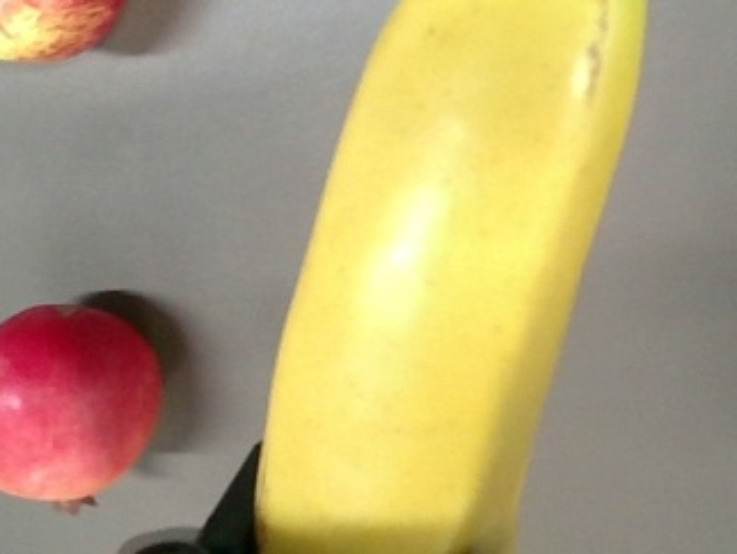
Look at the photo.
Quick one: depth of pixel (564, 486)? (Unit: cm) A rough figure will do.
36 cm

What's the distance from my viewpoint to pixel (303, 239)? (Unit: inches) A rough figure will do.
14 in

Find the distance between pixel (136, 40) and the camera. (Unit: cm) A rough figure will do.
36 cm

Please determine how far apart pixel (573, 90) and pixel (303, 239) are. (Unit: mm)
261 mm

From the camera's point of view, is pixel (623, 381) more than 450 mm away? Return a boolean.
false

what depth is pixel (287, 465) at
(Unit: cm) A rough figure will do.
13 cm

